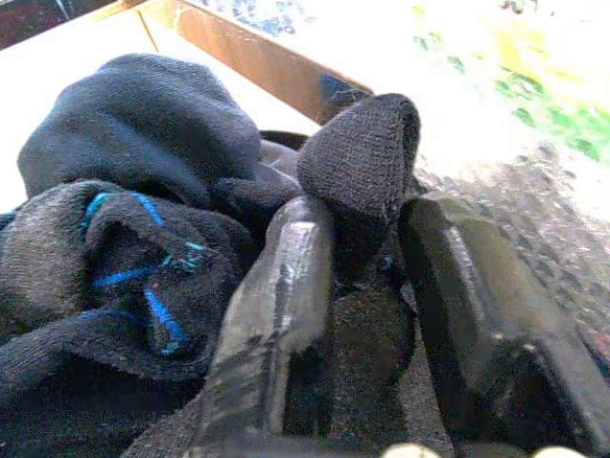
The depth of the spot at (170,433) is 3 inches.
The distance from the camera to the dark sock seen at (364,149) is 4 inches.
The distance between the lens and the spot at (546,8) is 3 inches.
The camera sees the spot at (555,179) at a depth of 4 inches.
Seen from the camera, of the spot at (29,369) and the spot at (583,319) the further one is the spot at (583,319).
